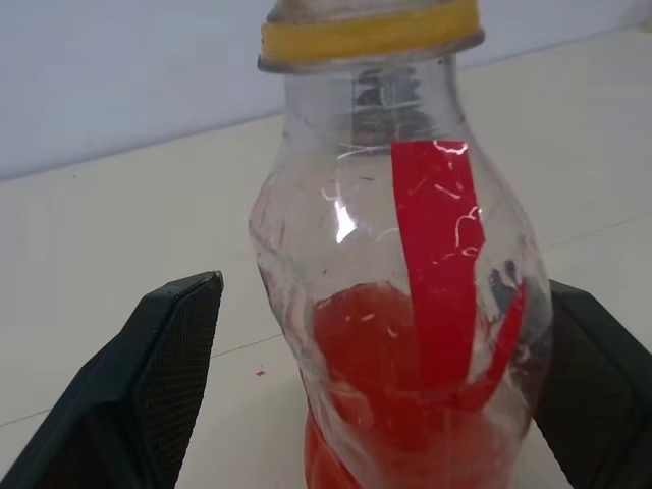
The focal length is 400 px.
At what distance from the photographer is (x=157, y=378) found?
6.4 cm

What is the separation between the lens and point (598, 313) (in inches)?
2.84

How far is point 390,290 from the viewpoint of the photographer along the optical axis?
10.7cm

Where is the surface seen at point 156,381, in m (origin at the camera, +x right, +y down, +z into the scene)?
(-0.027, 0.021, 0.064)

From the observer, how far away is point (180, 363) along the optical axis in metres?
0.07

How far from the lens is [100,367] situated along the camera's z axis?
62 mm

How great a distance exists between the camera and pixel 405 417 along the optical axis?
0.07 metres

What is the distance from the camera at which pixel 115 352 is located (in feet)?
0.21

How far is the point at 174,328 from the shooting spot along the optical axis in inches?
2.81

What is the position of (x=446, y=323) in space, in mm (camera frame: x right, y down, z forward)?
(27, 17, 91)

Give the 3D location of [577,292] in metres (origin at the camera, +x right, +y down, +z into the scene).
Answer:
(0.048, 0.009, 0.077)

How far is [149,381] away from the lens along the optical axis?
0.203ft
